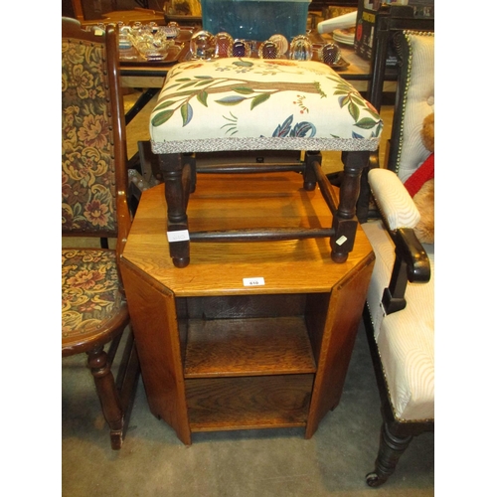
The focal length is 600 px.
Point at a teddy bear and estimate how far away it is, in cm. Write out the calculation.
Pixel: (424, 185)
Edge pixels: (422, 243), (426, 115)
Span in the image = √((426 - 422)² + (243 - 115)²) = 128 px
Actual span ≈ 30.9 cm
Depth = focal length × actual span / span in the image = 600 × 30.9 / 128 = 144.8 cm
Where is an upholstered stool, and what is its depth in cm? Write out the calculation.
Pixel: (261, 127)
Edge pixels: (150, 131), (377, 143)
Span in the image = √((377 - 150)² + (143 - 131)²) = 227 px
Actual span ≈ 43.0 cm
Depth = focal length × actual span / span in the image = 600 × 43.0 / 227 = 113.7 cm
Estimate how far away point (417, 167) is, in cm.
153.6
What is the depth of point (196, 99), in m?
1.119
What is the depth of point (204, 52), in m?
1.548
